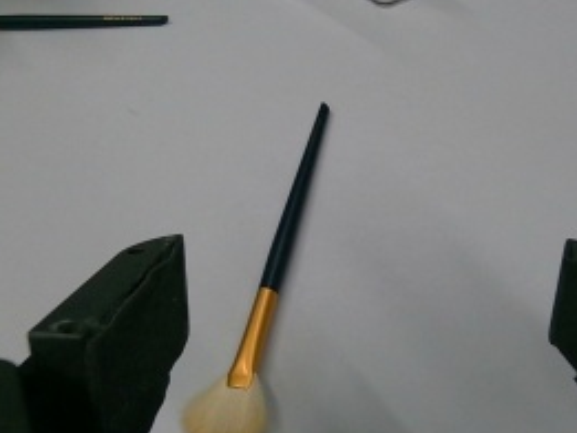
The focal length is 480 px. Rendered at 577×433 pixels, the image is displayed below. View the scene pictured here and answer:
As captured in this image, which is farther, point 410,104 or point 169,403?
point 410,104

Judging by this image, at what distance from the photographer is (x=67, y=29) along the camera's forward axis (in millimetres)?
316

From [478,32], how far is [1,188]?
0.26 metres

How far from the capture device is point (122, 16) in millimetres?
314

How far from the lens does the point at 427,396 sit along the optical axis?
14.6 centimetres

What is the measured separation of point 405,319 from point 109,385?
11.7 cm

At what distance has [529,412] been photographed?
5.48 inches

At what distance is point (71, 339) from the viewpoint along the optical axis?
0.06m

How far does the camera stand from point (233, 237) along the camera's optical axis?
0.20 meters

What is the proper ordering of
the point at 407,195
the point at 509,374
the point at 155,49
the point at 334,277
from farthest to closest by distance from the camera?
the point at 155,49
the point at 407,195
the point at 334,277
the point at 509,374

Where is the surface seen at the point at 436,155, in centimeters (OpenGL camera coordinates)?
(6.7, 2.7, -21.2)

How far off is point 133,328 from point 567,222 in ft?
0.56

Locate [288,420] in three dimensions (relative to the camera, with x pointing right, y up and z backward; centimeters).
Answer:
(0.0, -6.3, -14.7)

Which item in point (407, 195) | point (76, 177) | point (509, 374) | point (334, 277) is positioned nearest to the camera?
point (509, 374)

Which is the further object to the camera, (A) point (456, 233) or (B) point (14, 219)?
(B) point (14, 219)

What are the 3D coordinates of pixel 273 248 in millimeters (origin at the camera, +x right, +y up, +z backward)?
(-5, -12, -183)

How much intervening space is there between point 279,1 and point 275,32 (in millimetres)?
37

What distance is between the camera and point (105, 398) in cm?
6.7

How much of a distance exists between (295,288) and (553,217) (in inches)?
4.18

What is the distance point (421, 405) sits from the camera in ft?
0.47

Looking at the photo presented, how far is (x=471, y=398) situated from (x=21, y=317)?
0.16 metres

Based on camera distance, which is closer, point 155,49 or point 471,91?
point 471,91

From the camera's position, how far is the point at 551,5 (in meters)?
0.28
